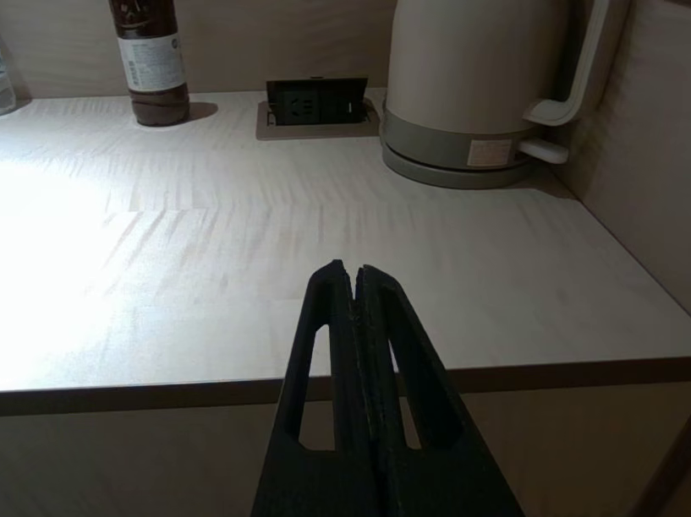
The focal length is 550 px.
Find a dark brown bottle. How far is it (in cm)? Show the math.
Position in the image: (140, 26)
Edge pixels: (124, 65), (180, 55)
Size in the image = √((180 − 124)² + (65 − 55)²) = 57 px
Actual size ≈ 5.9 cm
Depth = focal length × actual size / size in the image = 550 × 5.9 / 57 = 56.9 cm
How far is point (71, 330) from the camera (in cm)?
32.4
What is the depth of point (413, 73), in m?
0.441
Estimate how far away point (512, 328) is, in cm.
31.8
